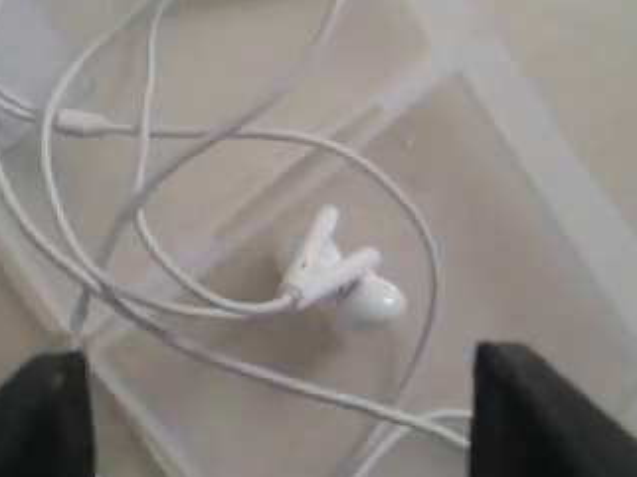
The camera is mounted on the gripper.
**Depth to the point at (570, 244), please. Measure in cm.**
It's roughly 23 cm from the lens.

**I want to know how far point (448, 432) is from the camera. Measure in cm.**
It's 22 cm away.

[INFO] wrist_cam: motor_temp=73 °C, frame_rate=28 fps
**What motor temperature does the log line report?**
73 °C

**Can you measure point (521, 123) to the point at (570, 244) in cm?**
It comes to 3 cm.

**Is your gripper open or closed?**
Your gripper is open, with its two dark fingers set well apart.

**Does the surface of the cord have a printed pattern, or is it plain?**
The cord is plain white with no printed pattern.

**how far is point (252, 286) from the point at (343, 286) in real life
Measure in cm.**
About 2 cm.

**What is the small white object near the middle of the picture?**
It is a pair of white wired earbuds.

